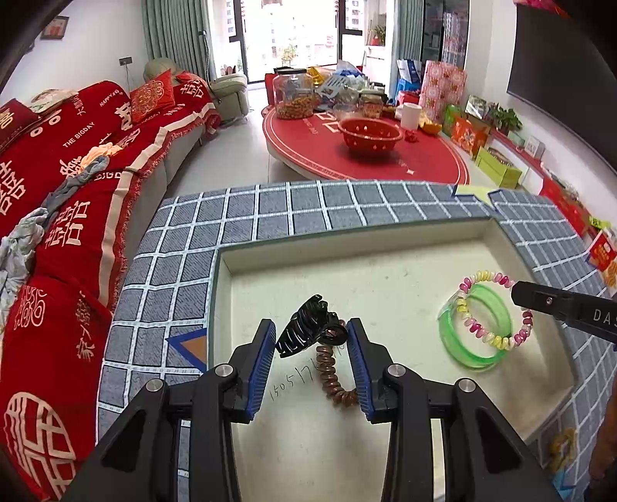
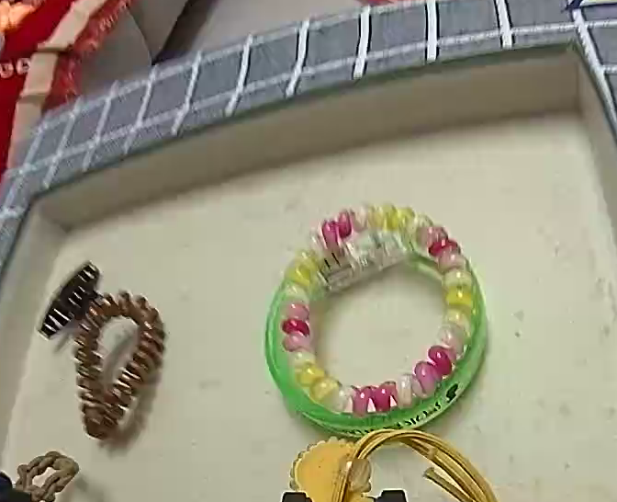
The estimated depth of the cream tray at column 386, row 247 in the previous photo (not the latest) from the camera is 213 mm.
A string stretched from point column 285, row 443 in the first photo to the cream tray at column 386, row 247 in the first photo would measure 182 mm.
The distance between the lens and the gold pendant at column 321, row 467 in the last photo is 124 mm.
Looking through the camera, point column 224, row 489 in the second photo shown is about 180 mm away.
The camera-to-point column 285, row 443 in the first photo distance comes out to 123 mm.
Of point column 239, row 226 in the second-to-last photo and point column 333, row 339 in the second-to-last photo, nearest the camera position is point column 333, row 339 in the second-to-last photo.
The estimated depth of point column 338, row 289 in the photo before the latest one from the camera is 195 mm.
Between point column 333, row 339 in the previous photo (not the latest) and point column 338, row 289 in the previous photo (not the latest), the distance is 75 mm.
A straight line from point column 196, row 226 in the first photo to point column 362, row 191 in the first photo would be 208 mm long.
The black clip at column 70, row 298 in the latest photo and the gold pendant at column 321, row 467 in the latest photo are 174 mm apart.
